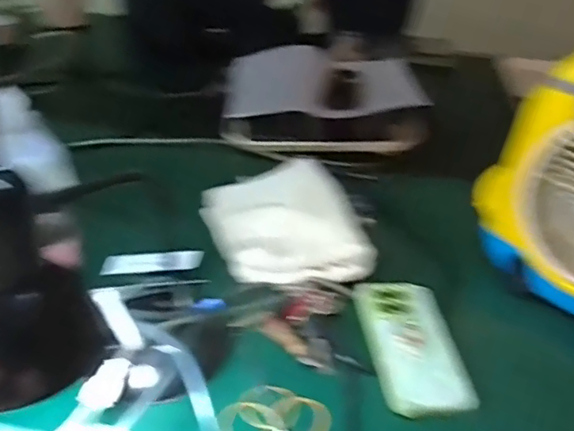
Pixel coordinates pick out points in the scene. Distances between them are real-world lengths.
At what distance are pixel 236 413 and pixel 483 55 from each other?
35.99 inches

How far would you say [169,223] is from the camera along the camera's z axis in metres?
0.934

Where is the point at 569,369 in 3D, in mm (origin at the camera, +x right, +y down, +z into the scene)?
(313, 171, 621)

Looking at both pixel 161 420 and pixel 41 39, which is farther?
pixel 41 39

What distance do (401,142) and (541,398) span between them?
0.425 meters

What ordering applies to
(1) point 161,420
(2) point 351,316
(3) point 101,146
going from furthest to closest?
(3) point 101,146 → (2) point 351,316 → (1) point 161,420

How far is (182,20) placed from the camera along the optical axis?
5.263 ft

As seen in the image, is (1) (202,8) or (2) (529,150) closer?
(2) (529,150)

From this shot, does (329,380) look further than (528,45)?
No

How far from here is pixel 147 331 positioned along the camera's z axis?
48.7 centimetres

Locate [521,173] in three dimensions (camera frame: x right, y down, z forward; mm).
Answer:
(256, -46, 611)

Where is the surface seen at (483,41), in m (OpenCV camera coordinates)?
(0.389, -0.344, 1.110)

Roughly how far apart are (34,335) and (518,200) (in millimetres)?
504

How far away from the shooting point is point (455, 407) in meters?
0.506

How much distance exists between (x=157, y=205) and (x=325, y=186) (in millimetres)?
332

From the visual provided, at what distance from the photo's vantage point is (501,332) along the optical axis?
2.213 ft

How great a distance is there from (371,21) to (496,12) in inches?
16.29

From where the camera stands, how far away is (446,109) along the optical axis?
1.202 m

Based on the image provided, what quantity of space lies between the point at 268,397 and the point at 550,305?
34.9 centimetres

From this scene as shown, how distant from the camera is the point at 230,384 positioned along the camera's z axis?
0.526 meters

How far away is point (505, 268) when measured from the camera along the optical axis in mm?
648

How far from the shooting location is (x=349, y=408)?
0.506m

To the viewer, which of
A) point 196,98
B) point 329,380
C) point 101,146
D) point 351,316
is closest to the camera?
point 329,380
